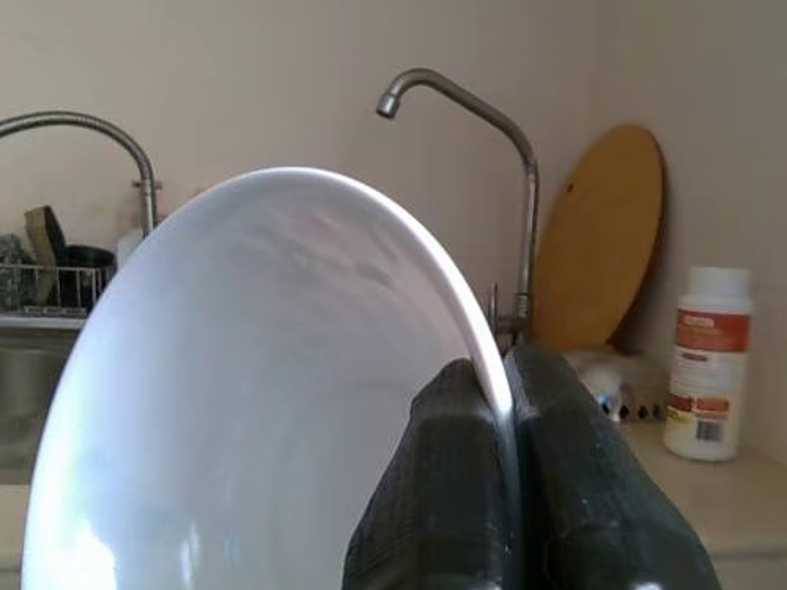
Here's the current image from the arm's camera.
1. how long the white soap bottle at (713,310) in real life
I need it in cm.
My estimate is 13.5 centimeters.
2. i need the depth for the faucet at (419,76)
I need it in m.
Around 0.700 meters.
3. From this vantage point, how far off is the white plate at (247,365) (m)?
That's 0.159 meters.
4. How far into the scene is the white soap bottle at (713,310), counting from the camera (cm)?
Maybe 44.1 centimeters.
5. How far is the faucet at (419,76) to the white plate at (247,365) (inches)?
Just about 24.3 inches.
